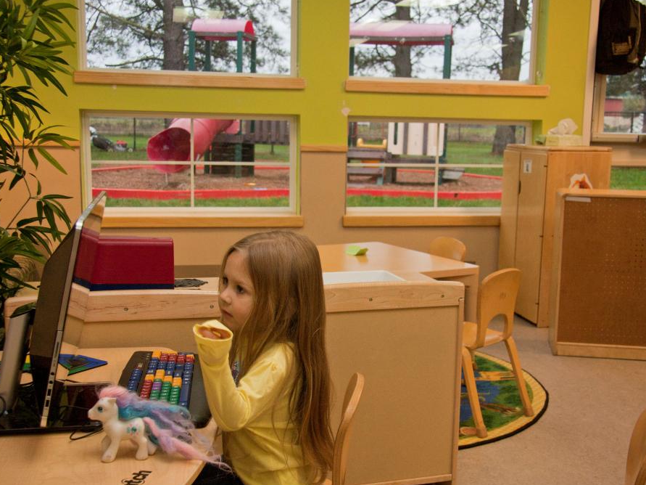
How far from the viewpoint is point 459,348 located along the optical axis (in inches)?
99.5

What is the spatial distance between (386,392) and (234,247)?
1.08 metres

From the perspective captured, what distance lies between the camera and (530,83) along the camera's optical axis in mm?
5639

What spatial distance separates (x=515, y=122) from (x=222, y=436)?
15.0 feet

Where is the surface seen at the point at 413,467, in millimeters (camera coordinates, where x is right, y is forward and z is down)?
(316, 2574, 783)

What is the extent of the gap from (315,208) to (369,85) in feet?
3.18

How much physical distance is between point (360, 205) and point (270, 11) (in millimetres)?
1562

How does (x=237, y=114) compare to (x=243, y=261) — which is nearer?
(x=243, y=261)

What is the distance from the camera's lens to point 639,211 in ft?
14.1

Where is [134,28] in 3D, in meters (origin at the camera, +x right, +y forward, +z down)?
(-1.32, 5.19, -1.49)

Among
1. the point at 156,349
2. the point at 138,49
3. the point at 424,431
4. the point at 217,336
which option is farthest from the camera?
the point at 138,49

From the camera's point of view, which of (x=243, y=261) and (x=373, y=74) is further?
(x=373, y=74)

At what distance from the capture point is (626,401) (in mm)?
3754

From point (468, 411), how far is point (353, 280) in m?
1.10

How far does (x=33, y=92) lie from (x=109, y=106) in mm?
484

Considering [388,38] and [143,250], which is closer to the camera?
[143,250]

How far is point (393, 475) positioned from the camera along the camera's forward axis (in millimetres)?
2556

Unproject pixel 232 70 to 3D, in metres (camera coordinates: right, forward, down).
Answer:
(-0.65, 5.31, -1.23)

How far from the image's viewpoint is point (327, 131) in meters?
5.32

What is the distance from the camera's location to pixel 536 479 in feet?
9.64

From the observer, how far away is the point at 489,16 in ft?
18.3

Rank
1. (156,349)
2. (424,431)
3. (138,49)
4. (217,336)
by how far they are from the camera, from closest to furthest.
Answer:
(217,336) → (156,349) → (424,431) → (138,49)

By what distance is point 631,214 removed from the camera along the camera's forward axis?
4310 mm
